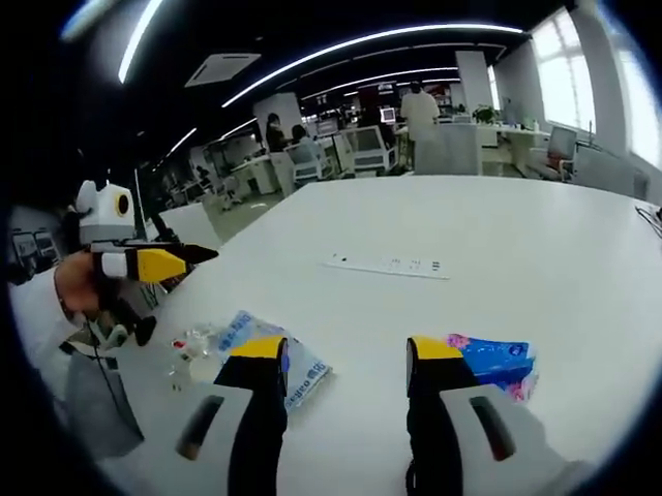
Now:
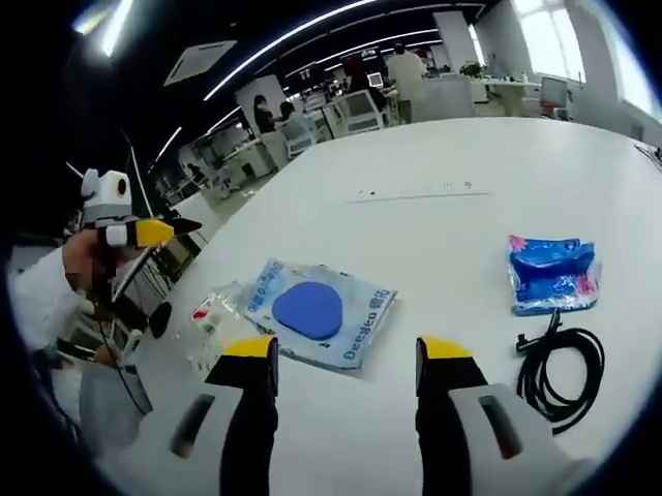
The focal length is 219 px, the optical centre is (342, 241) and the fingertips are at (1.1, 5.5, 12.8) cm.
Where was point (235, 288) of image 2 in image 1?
[209, 329]
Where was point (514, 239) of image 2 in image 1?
[457, 337]
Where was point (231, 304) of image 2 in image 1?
[204, 342]
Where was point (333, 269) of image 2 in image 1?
[288, 334]
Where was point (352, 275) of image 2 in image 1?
[302, 343]
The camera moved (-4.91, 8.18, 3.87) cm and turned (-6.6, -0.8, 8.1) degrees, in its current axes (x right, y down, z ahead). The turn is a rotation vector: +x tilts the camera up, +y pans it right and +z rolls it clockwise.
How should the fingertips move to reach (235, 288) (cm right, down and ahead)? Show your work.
Match in image 1: (209, 329)
Lens distortion: too large to triangulate
Estimated depth ≈ 31.1 cm
Right of the camera ≈ -16.9 cm
Down from the camera ≈ 7.4 cm
From the fingertips = (right, down, depth) − fingertips = (-16.9, 7.4, 31.1) − (1.1, 5.5, 12.8) = (-18.0, 1.9, 18.3) cm
Between the fingers? no
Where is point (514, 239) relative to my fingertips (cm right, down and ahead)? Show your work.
Match in image 1: (457, 337)
Lens distortion: too large to triangulate
Estimated depth ≈ 22.1 cm
Right of the camera ≈ 22.6 cm
Down from the camera ≈ -0.3 cm
From the fingertips = (right, down, depth) − fingertips = (22.6, -0.3, 22.1) − (1.1, 5.5, 12.8) = (21.5, -5.8, 9.3) cm
Between the fingers? no
